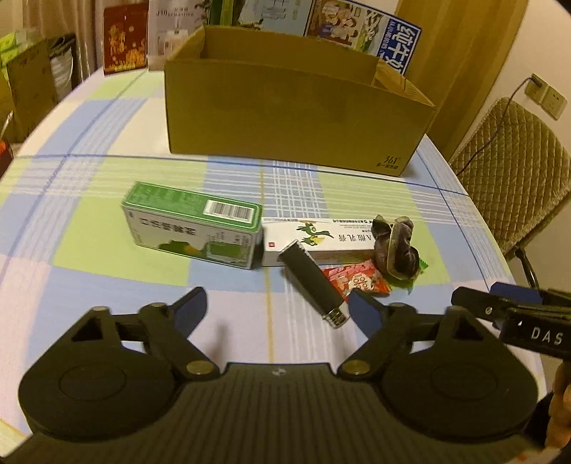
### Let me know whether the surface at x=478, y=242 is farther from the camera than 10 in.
Yes

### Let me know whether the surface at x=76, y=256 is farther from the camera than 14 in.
No

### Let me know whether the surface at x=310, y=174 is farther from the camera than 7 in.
Yes

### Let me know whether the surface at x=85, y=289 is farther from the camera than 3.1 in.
Yes

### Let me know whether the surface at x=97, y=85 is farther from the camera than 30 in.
No

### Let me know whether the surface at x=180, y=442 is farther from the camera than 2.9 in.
No

